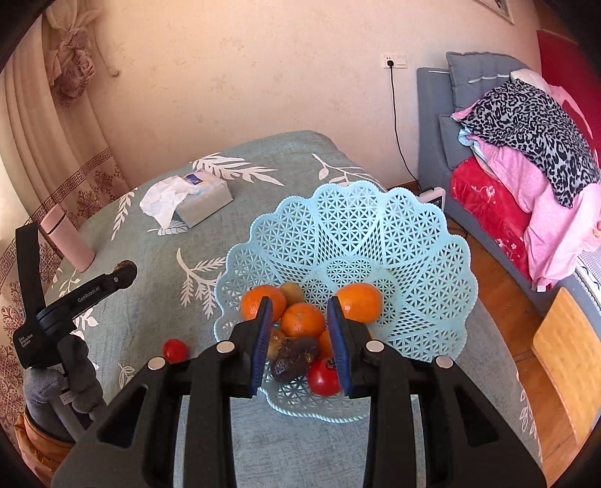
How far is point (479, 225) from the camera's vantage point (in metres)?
0.983

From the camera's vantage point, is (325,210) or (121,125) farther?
(121,125)

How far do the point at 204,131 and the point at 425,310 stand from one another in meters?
1.107

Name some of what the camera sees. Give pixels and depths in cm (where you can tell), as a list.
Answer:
- dark wrinkled fruit [295, 360]: 13.7 cm
- light-blue lattice basket [394, 240]: 22.0 cm
- wooden board [567, 360]
- small red fruit [175, 350]: 19.1 cm

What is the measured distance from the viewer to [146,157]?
2.975ft

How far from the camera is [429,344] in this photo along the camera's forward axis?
13.6 centimetres

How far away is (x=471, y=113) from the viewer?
84.1cm

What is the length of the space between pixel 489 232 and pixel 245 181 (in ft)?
3.975

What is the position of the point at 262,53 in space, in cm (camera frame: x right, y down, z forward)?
(-15.7, -86.7, 76.1)

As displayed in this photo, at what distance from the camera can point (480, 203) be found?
912 millimetres

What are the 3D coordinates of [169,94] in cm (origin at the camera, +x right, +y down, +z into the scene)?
(-57.6, -68.9, 75.9)

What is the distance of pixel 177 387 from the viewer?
6.3cm

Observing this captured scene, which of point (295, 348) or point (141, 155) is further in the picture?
point (141, 155)

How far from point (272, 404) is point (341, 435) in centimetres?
6.6

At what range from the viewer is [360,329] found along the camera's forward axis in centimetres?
8.9

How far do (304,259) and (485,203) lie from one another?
1.172 meters

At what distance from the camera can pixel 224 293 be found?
0.654 feet

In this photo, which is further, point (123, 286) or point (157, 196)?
point (157, 196)
